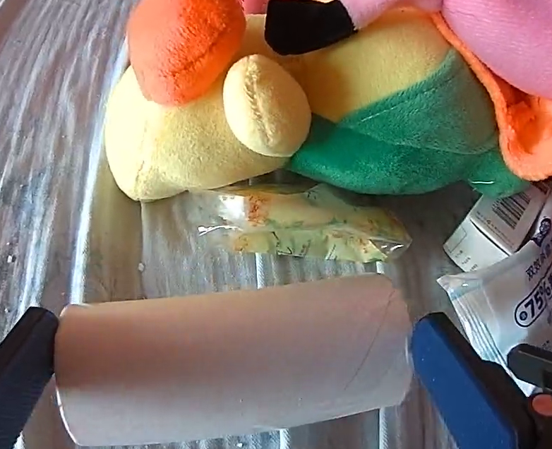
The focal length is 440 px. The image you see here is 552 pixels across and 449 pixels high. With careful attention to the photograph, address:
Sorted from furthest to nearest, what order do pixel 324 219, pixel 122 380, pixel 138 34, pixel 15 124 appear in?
pixel 15 124, pixel 324 219, pixel 138 34, pixel 122 380

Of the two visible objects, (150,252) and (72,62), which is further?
(72,62)

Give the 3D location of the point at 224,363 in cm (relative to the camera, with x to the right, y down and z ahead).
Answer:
(-1.3, 3.6, 10.7)

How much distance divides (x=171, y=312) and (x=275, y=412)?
0.040 m

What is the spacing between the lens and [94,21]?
0.275m

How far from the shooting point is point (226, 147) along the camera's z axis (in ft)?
0.523

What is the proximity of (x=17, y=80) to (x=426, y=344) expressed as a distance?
0.906 feet

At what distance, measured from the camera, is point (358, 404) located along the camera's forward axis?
0.393 feet

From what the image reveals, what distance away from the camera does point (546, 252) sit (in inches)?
7.20

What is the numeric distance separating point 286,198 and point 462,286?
90mm

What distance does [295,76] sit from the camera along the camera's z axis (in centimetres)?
15.0

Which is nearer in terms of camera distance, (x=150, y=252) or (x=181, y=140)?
(x=181, y=140)

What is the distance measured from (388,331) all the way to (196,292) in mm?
93

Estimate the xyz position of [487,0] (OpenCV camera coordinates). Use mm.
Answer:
(70, -69, 114)

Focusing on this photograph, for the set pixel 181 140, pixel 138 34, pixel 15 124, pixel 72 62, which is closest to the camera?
pixel 138 34

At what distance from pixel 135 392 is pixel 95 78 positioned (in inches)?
8.31

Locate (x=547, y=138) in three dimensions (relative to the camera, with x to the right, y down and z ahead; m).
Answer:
(0.109, -0.031, 0.145)

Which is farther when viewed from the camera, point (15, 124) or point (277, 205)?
point (15, 124)

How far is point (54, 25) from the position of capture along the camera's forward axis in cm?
26.9

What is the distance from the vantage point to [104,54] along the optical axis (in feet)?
0.839

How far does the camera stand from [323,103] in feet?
0.498

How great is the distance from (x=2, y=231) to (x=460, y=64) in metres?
0.218

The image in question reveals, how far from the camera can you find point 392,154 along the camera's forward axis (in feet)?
0.506
